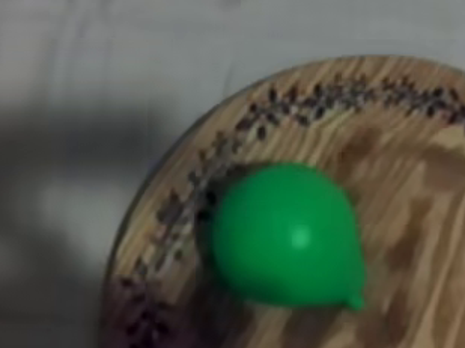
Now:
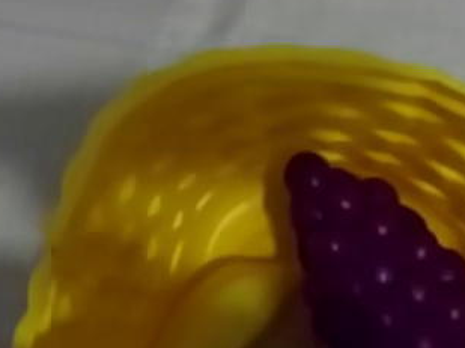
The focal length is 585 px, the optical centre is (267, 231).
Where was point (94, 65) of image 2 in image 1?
out of view
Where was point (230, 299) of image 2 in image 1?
out of view
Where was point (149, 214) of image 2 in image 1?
out of view
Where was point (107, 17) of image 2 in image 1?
out of view
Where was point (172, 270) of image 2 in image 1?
out of view
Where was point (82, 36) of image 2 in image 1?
out of view
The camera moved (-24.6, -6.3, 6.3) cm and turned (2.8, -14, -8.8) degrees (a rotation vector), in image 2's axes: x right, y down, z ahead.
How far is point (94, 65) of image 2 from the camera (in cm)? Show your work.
Same point in image 1: out of view, so can't triangulate
Estimated depth ≈ 28.7 cm
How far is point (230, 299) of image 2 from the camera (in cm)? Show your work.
Same point in image 1: out of view, so can't triangulate
Estimated depth ≈ 25.2 cm
